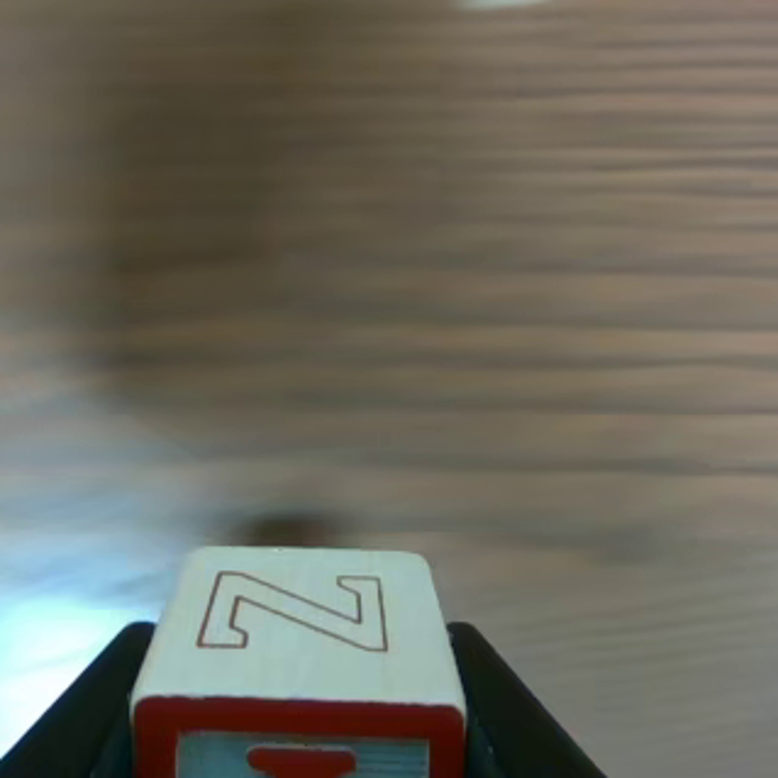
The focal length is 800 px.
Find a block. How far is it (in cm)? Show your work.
Position in the image: (296, 698)
Edge pixels: (137, 685), (459, 685)
Apparent size = 459 − 137 = 322 px
True size ≈ 2.9 cm
Depth = focal length × true size ÷ apparent size = 800 × 2.9 ÷ 322 = 7.2 cm
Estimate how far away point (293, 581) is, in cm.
8.7
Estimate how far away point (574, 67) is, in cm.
18.1
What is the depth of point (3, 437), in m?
0.17
